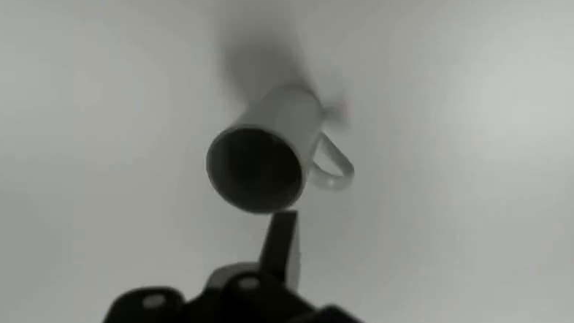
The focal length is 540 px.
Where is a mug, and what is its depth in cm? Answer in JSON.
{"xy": [263, 166], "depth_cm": 52.2}
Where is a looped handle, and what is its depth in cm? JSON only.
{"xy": [331, 181], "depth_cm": 55.3}
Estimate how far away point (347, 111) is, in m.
0.55
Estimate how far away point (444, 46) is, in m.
0.50
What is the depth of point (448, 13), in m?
0.49
